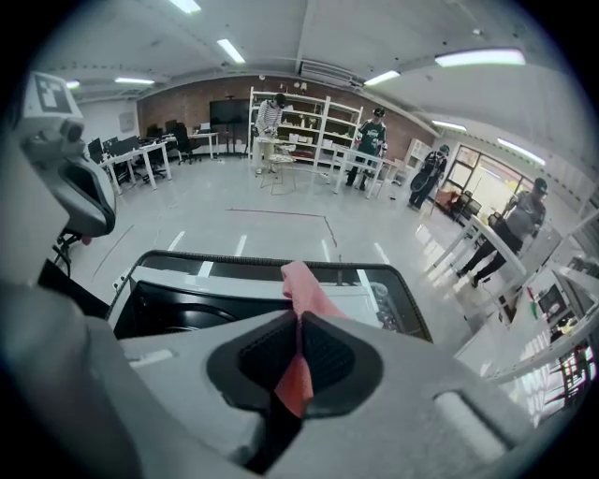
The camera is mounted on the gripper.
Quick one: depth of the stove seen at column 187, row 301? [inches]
4.8 in

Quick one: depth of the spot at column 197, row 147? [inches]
124.9 in

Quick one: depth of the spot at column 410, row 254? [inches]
58.9 in

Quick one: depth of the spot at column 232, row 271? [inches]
10.2 in

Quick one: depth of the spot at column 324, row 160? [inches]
152.2 in

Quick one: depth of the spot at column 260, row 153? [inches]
97.4 in

